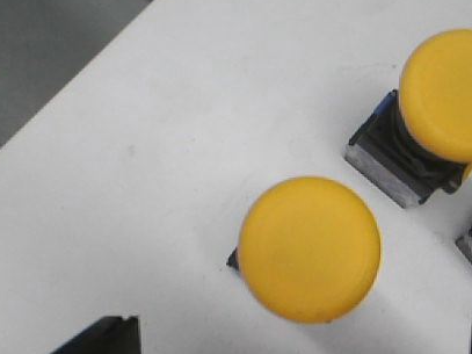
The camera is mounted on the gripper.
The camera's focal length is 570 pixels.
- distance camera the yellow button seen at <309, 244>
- 14.8 centimetres from the camera.
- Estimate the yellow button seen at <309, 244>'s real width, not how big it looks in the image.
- 3.7 centimetres, roughly.
